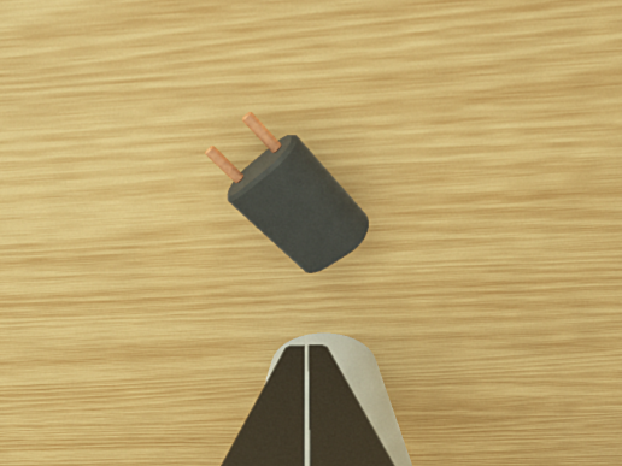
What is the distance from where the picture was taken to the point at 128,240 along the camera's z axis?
173mm

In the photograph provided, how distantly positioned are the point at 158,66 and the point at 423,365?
0.667ft

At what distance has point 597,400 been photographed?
23.9cm

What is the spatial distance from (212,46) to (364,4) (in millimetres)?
52

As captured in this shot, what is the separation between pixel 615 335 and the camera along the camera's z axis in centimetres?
20.5

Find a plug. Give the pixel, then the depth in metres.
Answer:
(294, 200), 0.130 metres

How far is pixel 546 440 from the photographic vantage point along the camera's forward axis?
267mm

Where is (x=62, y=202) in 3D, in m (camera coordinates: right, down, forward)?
(-0.108, -0.013, 0.162)

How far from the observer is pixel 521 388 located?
0.233 m

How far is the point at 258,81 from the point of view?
13.2 cm

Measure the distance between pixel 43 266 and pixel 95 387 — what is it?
0.098m

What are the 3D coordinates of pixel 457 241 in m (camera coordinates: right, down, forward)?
(0.067, 0.004, 0.170)

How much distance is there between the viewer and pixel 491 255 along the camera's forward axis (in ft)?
0.573

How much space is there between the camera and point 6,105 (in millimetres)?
138
